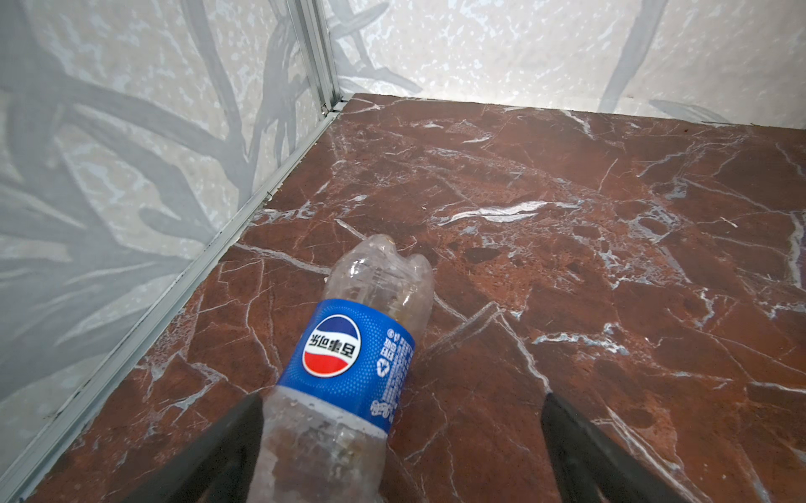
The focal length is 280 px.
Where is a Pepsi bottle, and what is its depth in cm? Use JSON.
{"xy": [331, 402], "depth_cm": 11.5}
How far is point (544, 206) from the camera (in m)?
0.25
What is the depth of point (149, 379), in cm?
18.0
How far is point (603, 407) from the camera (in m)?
0.15
